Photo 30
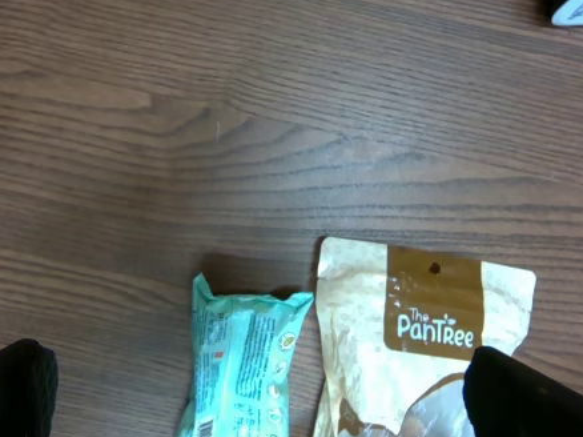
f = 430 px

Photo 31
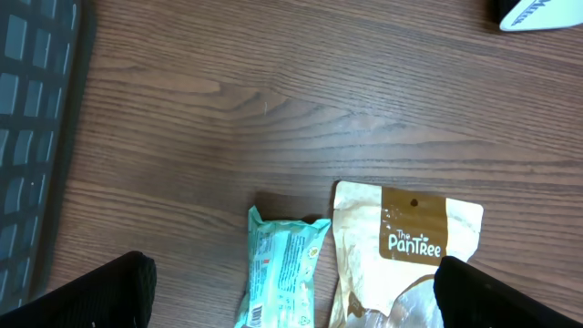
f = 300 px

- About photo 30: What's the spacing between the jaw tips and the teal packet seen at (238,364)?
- roughly 0.188 m
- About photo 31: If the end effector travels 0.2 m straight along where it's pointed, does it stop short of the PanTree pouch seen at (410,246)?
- no
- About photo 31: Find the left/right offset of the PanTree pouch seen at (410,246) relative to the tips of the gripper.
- Looks like 0.110 m to the right.
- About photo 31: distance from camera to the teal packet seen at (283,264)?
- Its depth is about 0.272 m.
